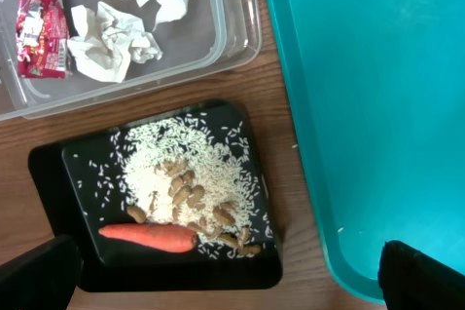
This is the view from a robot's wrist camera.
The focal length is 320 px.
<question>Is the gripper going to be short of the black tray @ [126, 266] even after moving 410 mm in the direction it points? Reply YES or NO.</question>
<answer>NO</answer>
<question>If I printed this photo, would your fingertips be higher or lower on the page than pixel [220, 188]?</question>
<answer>Lower</answer>
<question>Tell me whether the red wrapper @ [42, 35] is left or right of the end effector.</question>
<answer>Left</answer>
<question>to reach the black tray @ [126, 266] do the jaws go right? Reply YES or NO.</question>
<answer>NO</answer>
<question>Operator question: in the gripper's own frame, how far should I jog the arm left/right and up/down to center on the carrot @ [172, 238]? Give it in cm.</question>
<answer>Left by 6.3 cm / down by 17.6 cm</answer>
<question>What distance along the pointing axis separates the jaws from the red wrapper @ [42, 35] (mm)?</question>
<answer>273 mm</answer>
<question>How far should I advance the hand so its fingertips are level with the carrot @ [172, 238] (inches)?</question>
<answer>7.6 in</answer>
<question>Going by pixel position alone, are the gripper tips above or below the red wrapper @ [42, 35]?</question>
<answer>Below</answer>
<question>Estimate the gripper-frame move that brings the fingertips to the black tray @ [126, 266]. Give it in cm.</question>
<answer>Left by 13.3 cm / down by 25.1 cm / forward by 22.0 cm</answer>
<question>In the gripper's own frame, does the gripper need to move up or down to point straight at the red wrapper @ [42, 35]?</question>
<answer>Up</answer>
